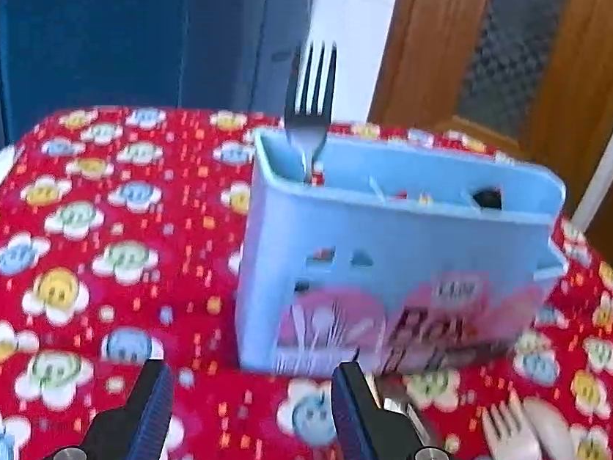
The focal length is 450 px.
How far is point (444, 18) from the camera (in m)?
1.256
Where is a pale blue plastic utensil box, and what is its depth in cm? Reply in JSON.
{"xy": [410, 284], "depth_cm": 20.3}
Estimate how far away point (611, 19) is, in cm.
97.1
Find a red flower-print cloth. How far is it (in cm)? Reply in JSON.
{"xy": [101, 257], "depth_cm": 28.3}
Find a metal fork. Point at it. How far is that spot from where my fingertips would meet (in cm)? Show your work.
Where the fingertips would meet: pixel (255, 373), depth: about 13.1 cm
Metal fork: pixel (309, 111), depth: about 21.5 cm
Forward = object depth - fingertip depth = 21.5 - 13.1 = 8.4 cm
Right of the fingertips: about 2.6 cm
Down from the fingertips: about -10.6 cm
Distance = sqrt(forward^2 + right^2 + down^2) = sqrt(8.4^2 + 2.6^2 + (-10.6)^2) = 13.8 cm
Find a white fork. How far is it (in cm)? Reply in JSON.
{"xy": [512, 443], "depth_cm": 19.8}
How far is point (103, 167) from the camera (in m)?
0.372
